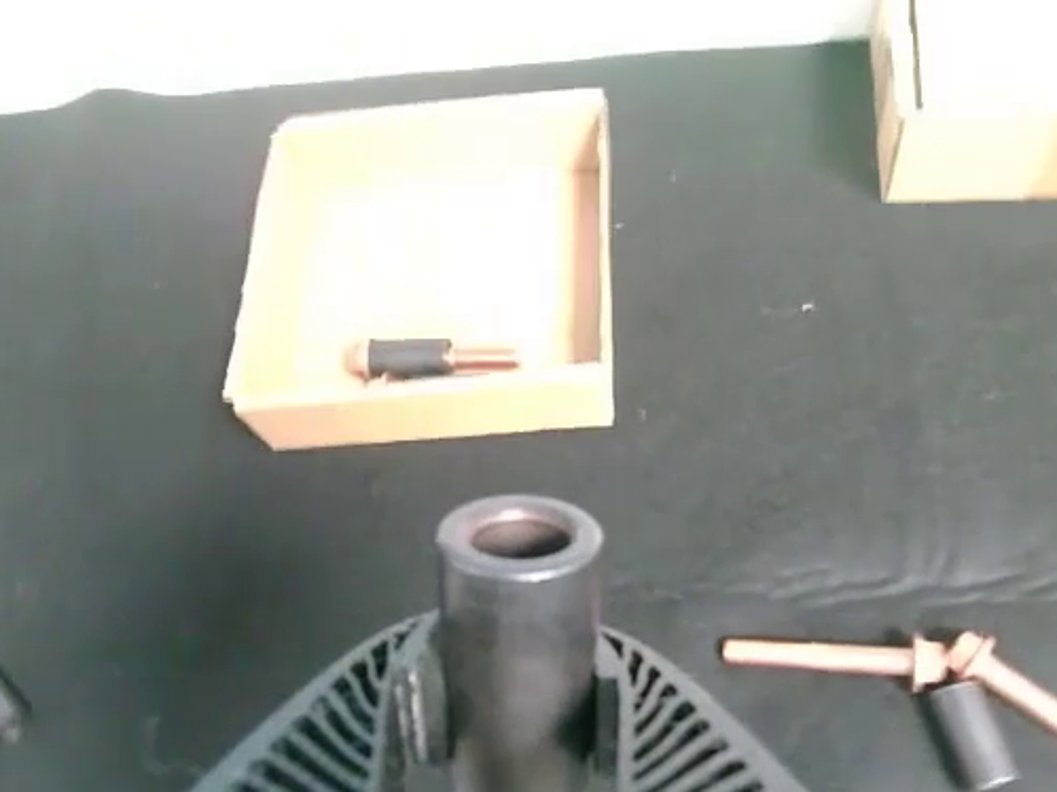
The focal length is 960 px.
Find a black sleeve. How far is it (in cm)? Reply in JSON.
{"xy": [522, 602], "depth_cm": 11.3}
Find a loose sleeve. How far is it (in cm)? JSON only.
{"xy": [969, 735], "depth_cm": 32.6}
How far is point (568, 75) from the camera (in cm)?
48.8
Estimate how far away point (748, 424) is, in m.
0.398
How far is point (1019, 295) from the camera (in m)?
0.401
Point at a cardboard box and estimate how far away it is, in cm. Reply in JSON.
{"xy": [276, 276], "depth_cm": 42.1}
